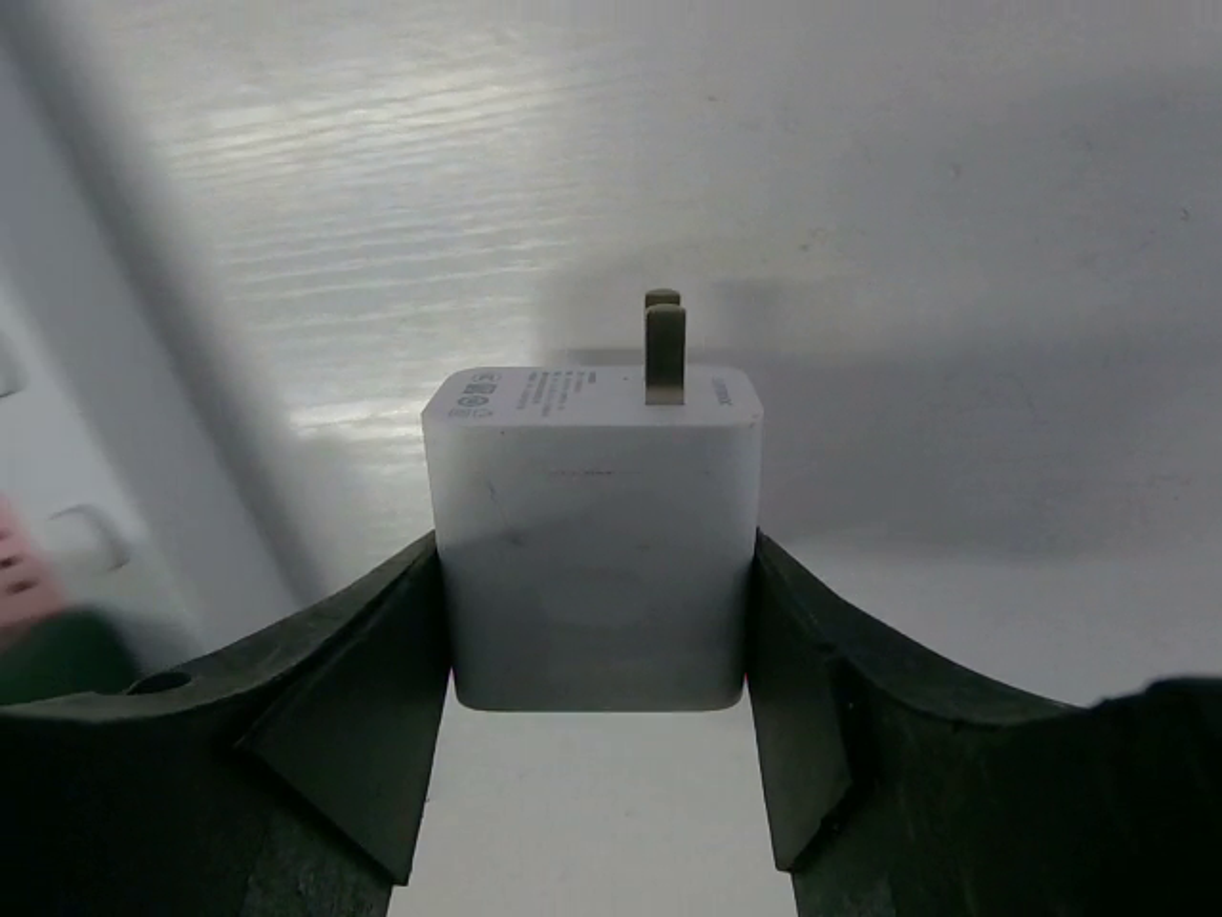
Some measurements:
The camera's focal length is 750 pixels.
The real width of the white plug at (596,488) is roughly 5.2 cm.
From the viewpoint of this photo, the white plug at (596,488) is 11.9 cm away.
